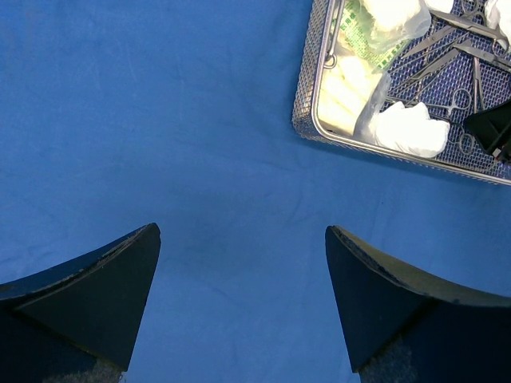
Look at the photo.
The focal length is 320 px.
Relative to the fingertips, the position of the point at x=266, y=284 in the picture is lower.
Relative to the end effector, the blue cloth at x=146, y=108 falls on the left.
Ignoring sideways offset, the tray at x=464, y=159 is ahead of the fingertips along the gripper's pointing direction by 231 mm.
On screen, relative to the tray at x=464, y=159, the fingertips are lower.
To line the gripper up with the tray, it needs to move 290 mm right.
